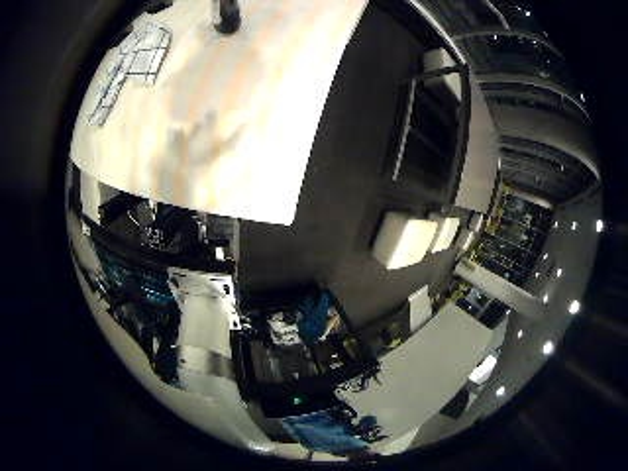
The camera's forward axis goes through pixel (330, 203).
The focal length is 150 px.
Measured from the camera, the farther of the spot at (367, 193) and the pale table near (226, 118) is the spot at (367, 193).
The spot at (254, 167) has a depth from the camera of 24 cm.
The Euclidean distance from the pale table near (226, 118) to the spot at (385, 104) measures 117 cm.
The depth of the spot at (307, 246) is 104 cm.
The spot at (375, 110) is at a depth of 101 cm.
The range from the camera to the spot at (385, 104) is 103 cm.
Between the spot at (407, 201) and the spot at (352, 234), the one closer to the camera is the spot at (352, 234).
